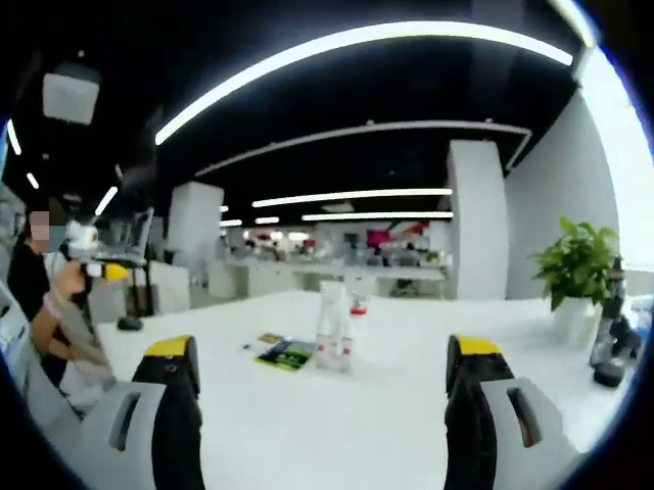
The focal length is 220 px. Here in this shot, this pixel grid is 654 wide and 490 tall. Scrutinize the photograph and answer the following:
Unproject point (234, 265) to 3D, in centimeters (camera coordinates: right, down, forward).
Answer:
(-147.1, 35.4, 331.7)

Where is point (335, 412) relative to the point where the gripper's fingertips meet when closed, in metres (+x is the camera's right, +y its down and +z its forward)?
(0.007, 0.223, 0.149)

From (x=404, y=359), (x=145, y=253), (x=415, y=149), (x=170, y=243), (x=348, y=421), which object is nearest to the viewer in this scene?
(x=348, y=421)

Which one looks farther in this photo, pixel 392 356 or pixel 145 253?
pixel 145 253

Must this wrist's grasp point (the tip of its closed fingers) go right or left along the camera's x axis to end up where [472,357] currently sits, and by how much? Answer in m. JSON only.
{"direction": "right", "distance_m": 0.057}

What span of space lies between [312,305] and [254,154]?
317.7 centimetres

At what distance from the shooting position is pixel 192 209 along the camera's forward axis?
11.930 feet

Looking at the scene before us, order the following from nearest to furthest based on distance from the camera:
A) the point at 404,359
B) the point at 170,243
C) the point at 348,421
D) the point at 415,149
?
the point at 348,421
the point at 404,359
the point at 415,149
the point at 170,243

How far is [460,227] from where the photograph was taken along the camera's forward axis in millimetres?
2089

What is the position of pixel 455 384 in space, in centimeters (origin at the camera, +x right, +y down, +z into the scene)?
(5.6, 6.0, 6.6)

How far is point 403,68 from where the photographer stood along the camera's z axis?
1566 mm

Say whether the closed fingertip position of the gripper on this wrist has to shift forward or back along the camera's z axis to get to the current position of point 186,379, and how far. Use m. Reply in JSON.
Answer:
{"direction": "back", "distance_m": 0.064}

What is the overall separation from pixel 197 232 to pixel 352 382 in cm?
418.3

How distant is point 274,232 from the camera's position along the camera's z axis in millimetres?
4618

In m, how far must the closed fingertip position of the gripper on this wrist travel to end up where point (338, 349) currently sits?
0.33

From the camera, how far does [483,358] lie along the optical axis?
6.9 cm

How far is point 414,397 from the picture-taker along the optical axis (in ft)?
0.98

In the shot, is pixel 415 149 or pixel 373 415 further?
pixel 415 149

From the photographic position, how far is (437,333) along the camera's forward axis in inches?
23.61

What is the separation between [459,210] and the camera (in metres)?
2.12

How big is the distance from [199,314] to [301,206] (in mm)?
4191

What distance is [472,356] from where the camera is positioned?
7.3 centimetres

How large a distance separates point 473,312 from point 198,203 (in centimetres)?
452.2

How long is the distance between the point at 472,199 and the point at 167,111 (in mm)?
3946

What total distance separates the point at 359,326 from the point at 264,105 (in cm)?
290.4

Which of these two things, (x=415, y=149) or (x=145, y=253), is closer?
(x=145, y=253)

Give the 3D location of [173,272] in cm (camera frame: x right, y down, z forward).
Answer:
(-159.8, 29.4, 187.2)
